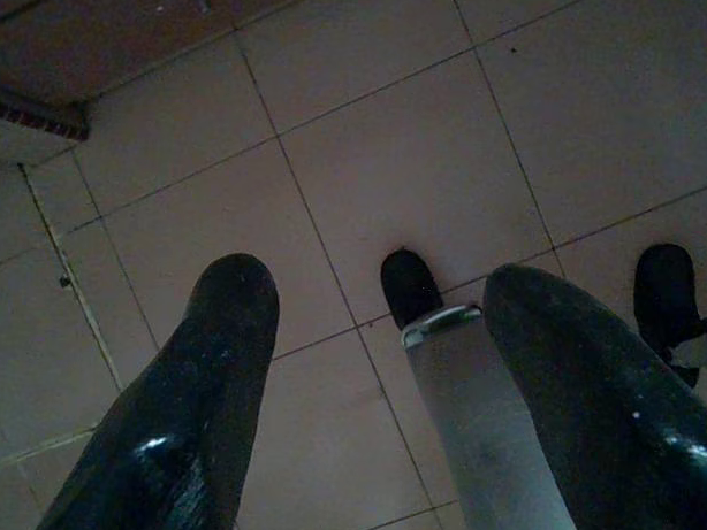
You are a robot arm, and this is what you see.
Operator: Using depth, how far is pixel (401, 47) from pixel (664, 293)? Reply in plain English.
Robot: Between pixel (401, 47) and pixel (664, 293), the distance is 19 inches.
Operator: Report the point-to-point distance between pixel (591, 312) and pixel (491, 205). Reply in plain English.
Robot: Pixel (591, 312) and pixel (491, 205) sit about 24 inches from each other.
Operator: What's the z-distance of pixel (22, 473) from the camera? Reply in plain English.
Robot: The depth at pixel (22, 473) is 30 inches.
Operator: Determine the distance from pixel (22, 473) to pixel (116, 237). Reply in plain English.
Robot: The direct distance between pixel (22, 473) and pixel (116, 237) works out to 17 inches.
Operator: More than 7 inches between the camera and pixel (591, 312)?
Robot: Nope
